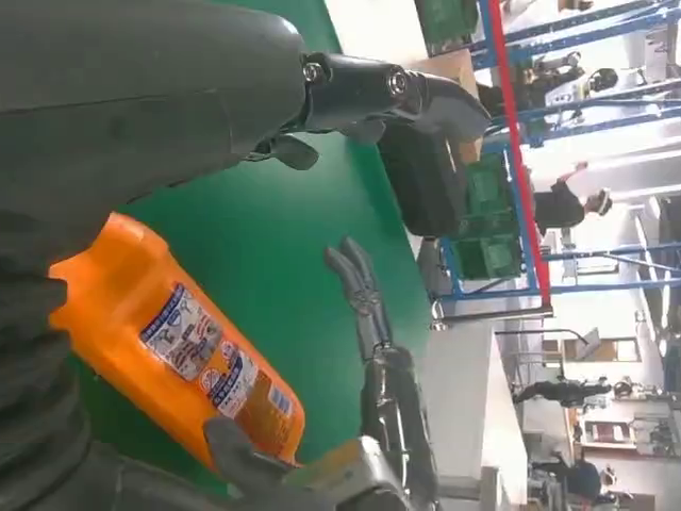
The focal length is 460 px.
Prompt: From the point at (347,228), how far is the point at (230,411)? [inches] Leave out the unit.
Response: 13.8

Prompt: If I drew a straight line from the point at (310,446) to the point at (347,389), how long would it be? [inches] Leave out the unit.
Response: 3.9

Prompt: is the point at (230,411) nearer to camera compared to the point at (310,446)
Response: Yes.

